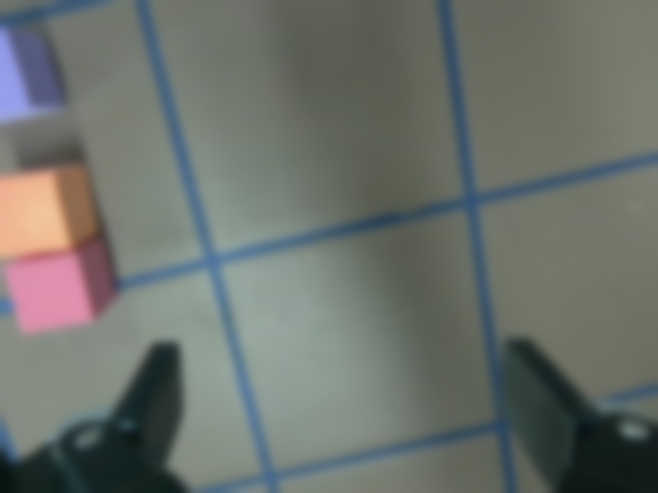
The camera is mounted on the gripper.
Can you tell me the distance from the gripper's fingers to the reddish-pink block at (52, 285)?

0.336 m

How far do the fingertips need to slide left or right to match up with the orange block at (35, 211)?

left: 0.222 m

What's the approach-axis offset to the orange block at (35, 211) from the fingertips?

0.246 m

